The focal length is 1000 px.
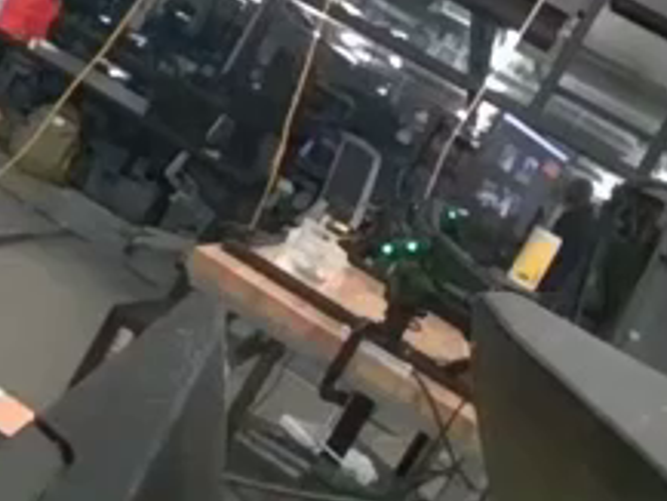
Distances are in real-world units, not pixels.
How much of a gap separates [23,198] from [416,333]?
3.166 meters

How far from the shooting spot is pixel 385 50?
4.610 meters

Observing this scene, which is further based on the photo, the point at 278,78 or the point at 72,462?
the point at 278,78

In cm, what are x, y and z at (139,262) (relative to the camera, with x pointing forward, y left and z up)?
(470.4, 92.5, -5.2)

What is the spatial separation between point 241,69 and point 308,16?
401mm

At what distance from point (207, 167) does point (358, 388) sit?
2.794 meters

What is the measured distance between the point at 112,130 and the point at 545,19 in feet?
6.872

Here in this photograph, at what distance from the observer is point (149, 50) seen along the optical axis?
15.190 ft

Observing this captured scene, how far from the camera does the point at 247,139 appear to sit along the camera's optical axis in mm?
4610

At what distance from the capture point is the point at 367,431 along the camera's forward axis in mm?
3339

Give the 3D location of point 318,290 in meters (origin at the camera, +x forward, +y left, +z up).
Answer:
(2.092, 0.036, -0.079)

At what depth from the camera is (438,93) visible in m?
4.602

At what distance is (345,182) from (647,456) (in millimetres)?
4342

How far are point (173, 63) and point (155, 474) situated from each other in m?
4.707

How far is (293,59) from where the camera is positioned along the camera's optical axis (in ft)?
15.122

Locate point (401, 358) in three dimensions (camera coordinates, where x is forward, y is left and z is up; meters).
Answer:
(1.983, -0.127, -0.206)

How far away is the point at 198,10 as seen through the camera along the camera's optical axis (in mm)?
4631

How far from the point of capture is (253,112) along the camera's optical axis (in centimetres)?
460.8

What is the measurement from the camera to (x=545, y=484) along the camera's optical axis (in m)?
0.089
